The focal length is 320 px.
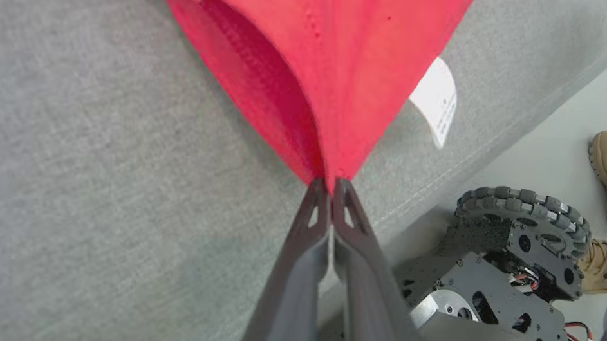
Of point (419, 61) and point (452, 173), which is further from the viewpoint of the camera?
point (452, 173)

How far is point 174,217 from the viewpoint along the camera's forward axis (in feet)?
0.396

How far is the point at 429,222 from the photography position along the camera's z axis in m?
0.586

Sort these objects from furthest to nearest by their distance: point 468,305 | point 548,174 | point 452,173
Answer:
point 548,174 → point 468,305 → point 452,173

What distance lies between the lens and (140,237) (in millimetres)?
116

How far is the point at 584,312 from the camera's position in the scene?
65.0 centimetres

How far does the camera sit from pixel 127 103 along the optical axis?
116 mm

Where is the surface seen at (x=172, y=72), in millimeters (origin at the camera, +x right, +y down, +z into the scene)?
(-50, -38, 123)

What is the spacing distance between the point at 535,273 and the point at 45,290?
1.833 feet

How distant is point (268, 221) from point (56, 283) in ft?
0.247

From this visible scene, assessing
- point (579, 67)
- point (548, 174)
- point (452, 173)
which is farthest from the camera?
point (548, 174)

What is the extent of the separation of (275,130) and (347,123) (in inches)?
1.18

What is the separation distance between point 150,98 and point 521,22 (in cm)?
25.1

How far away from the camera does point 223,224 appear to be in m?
0.128

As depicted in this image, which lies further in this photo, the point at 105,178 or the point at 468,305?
the point at 468,305

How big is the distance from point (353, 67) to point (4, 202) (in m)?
0.135

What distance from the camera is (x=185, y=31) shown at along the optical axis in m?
0.123

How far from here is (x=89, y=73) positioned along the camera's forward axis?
11.2 centimetres

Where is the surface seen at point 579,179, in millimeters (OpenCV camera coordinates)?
(720, 24, 763)

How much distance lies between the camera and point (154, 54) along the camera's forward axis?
12.1 centimetres

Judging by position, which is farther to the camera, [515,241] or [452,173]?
[515,241]

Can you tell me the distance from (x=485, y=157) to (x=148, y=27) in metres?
0.205

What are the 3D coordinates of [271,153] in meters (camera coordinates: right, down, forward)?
(-0.013, -0.007, 0.137)
